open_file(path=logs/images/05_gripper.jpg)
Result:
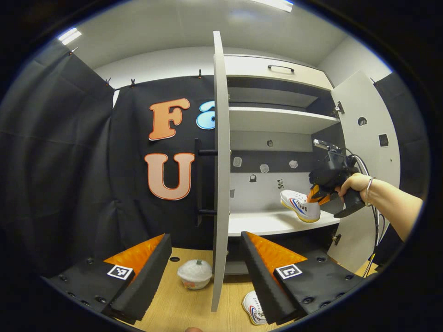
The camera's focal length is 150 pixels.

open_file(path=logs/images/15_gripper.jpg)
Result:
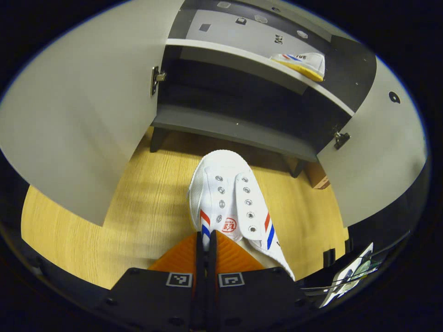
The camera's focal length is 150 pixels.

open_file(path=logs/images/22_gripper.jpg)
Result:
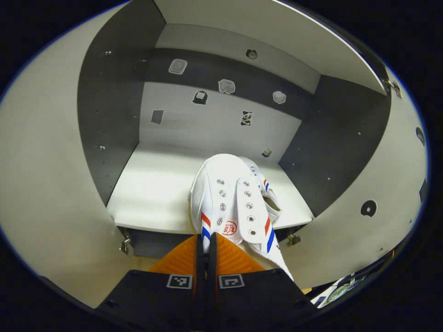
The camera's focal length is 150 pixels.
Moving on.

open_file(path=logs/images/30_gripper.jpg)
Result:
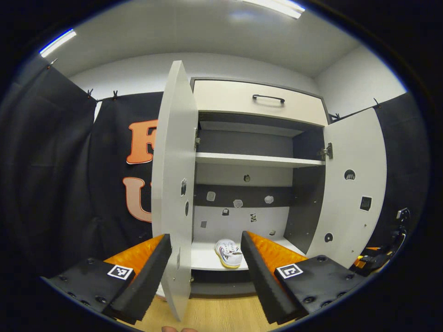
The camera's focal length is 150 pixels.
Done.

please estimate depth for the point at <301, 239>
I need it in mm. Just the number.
528
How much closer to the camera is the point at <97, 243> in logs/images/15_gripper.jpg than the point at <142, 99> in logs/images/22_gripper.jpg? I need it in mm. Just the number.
140
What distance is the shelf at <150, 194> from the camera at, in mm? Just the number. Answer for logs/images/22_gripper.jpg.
263
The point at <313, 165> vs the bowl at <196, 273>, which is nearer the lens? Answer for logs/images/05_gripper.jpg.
bowl at <196, 273>
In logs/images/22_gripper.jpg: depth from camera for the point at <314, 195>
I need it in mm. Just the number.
352
